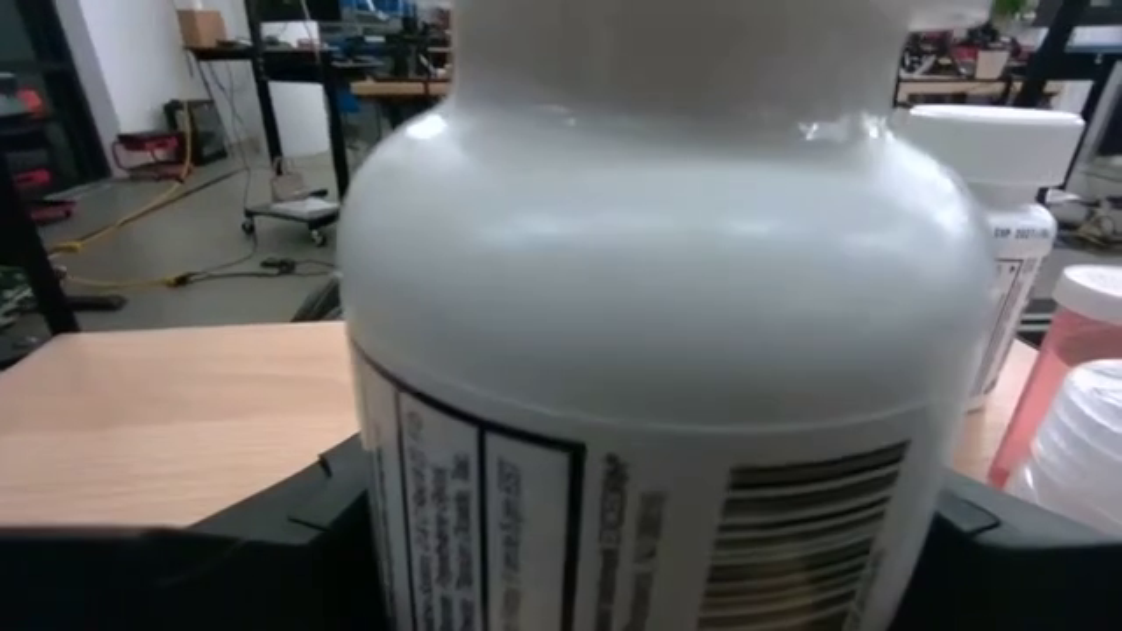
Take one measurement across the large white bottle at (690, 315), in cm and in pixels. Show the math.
True size ~ 6.0 cm
Edges: (344, 315), (987, 315)
Apparent size = 987 - 344 = 643 px
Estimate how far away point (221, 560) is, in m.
0.042
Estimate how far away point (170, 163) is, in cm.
356.5
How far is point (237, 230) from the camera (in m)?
3.134
